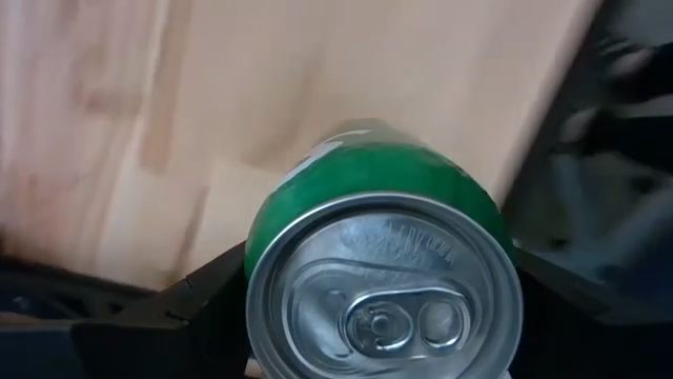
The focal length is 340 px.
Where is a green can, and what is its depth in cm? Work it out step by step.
Location: (384, 253)
Endpoints: (246, 248), (512, 248)
Size in pixels = 512 - 246 = 266 px
Real size: about 5.9 cm
Depth = focal length * real size / size in pixels = 340 * 5.9 / 266 = 7.5 cm
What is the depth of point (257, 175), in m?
0.21
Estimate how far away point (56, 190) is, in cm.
20.6
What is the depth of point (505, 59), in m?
0.21
